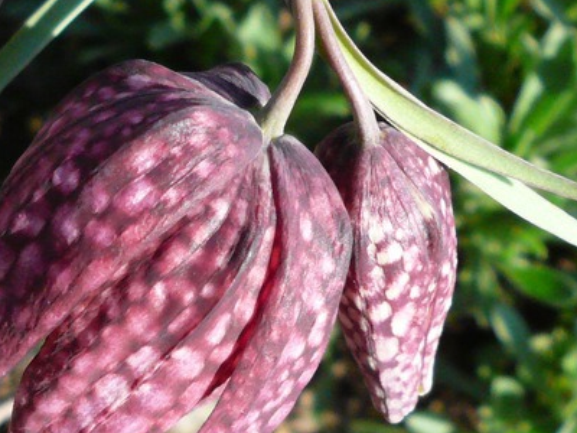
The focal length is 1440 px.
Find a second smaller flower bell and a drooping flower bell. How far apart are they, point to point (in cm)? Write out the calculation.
Second smaller flower bell: at (395, 261), depth ≈ 12.5 cm
Drooping flower bell: at (147, 282), depth ≈ 11.9 cm
Difference across the image ≈ 2.2 cm
Depth difference = 12.5 - 11.9 = 0.6 cm
Distance = √(difference across the image² + depth difference²) = √(2.2² + 0.6²) = 2.3 cm
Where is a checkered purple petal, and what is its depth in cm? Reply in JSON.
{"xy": [266, 341], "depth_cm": 12.0}
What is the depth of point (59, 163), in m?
0.120
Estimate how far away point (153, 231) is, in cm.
11.8
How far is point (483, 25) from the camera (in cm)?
25.0
